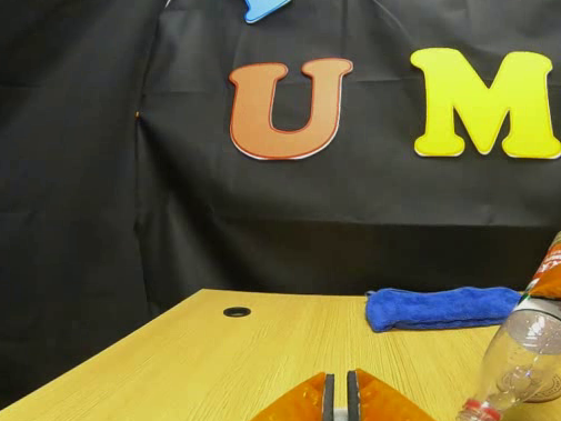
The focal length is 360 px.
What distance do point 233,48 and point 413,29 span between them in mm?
478

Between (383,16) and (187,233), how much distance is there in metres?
0.806

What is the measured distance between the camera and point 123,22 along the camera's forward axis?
0.838 meters

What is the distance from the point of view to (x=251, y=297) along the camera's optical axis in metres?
0.749

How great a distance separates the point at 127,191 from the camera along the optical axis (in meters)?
0.883

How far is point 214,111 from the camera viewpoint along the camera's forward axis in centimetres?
87.6

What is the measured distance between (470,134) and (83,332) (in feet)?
3.437

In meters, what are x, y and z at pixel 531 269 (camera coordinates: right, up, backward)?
(0.542, -0.142, -0.622)

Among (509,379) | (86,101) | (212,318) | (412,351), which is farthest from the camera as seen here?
(86,101)

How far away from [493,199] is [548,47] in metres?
0.485

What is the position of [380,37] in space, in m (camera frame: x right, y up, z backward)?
(0.225, 0.490, -0.754)

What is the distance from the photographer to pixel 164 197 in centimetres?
90.9

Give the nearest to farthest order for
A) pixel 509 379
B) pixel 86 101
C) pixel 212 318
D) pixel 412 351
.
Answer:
pixel 509 379 < pixel 412 351 < pixel 212 318 < pixel 86 101

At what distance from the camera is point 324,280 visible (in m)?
0.769

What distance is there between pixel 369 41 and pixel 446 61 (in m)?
0.196

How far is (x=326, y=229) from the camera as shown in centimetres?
76.0

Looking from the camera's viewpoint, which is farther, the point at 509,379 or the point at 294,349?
the point at 294,349

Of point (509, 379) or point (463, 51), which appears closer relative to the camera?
point (509, 379)

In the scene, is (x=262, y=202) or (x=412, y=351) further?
(x=262, y=202)

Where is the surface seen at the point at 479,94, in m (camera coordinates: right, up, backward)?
(0.429, 0.304, -0.663)

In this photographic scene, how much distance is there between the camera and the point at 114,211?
85.1cm

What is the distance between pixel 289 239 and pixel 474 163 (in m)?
0.450

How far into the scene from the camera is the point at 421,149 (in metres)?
0.708
